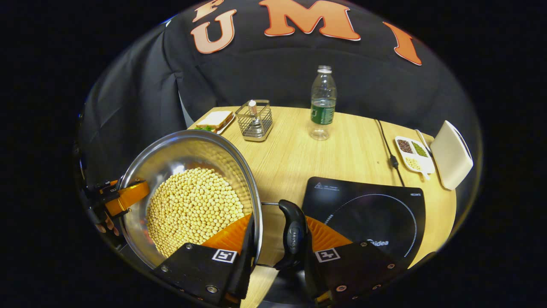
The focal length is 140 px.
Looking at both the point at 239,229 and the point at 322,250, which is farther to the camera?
the point at 239,229

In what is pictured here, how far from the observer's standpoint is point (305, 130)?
37.1 cm

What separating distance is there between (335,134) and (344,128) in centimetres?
5.3

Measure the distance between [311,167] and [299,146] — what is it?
7.6cm

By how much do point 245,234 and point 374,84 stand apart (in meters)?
0.523

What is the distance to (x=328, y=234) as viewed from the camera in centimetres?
8.7

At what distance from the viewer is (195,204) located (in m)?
0.170

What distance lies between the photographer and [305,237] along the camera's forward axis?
8.9 cm

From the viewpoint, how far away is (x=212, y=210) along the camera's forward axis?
0.166m

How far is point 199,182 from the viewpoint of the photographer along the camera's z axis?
0.196m

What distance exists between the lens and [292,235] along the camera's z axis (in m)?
0.093

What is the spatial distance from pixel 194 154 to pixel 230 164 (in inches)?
3.06

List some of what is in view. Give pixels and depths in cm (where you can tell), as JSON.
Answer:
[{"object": "white box", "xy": [451, 154]}, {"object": "plastic bottle", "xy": [322, 105], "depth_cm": 26.6}, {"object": "plate", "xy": [226, 125], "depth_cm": 41.4}, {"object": "black induction cooktop", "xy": [367, 209]}, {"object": "wire holder", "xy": [254, 122]}, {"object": "pot", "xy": [188, 150], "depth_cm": 18.8}]

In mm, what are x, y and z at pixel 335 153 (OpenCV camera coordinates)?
(143, -9, 299)

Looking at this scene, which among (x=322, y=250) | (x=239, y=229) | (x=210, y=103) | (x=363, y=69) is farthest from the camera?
(x=210, y=103)

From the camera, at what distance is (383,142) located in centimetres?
30.6

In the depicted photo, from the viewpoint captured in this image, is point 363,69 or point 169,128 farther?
point 169,128

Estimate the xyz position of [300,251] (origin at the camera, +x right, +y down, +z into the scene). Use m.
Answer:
(0.020, 0.082, 0.080)
